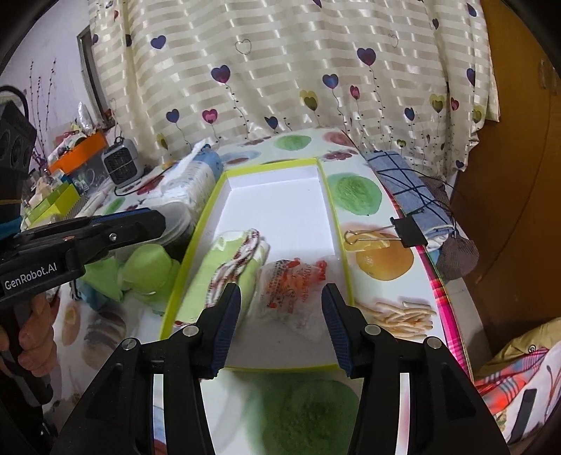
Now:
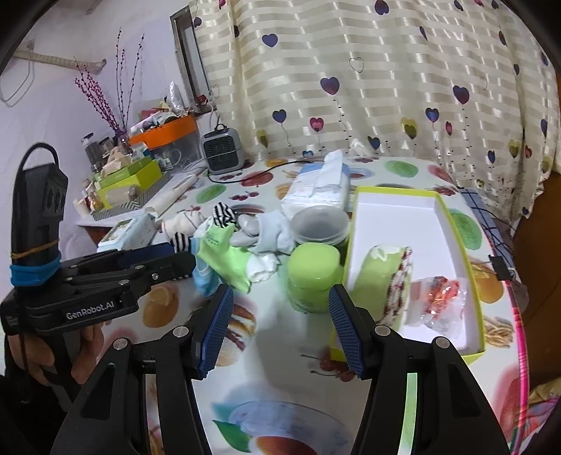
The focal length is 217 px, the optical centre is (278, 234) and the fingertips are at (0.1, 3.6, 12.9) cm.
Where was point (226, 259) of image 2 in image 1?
[103, 273]
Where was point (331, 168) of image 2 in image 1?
[184, 162]
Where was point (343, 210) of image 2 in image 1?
[192, 202]
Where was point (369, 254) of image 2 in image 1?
[212, 245]
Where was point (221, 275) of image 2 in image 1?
[98, 290]
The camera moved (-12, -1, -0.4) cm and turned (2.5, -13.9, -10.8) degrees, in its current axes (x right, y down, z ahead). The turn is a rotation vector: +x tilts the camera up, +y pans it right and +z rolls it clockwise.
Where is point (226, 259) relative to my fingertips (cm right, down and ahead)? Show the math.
Same point in image 1: (103, 273)
Lens distortion: too large to triangulate
Depth by eye ≈ 27.5 cm
Right of the camera ≈ -6.9 cm
Down from the camera ≈ 3.2 cm
From the fingertips = (right, down, depth) − fingertips = (-6.9, 3.2, 27.5) − (0.1, 3.6, 12.9) = (-7.0, -0.4, 14.6) cm
Between the fingers? no
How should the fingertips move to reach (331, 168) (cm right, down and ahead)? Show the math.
Same point in image 1: (184, 162)
Lens distortion: too large to triangulate
Depth by eye ≈ 30.1 cm
Right of the camera ≈ 7.7 cm
Down from the camera ≈ -9.7 cm
From the fingertips = (right, down, depth) − fingertips = (7.7, -9.7, 30.1) − (0.1, 3.6, 12.9) = (7.6, -13.3, 17.2) cm
Between the fingers? no
